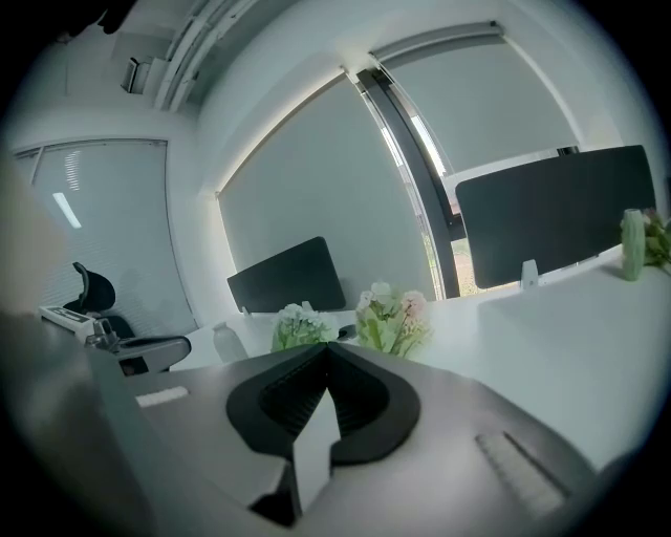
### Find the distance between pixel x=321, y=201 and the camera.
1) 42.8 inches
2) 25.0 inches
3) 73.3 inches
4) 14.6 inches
2)

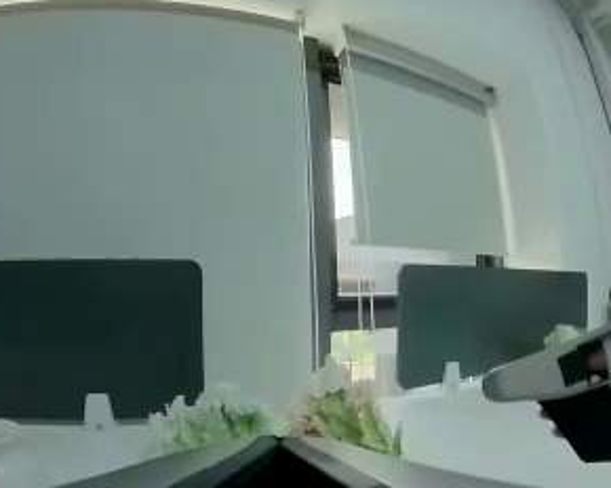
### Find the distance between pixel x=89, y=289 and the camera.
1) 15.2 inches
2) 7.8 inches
1)

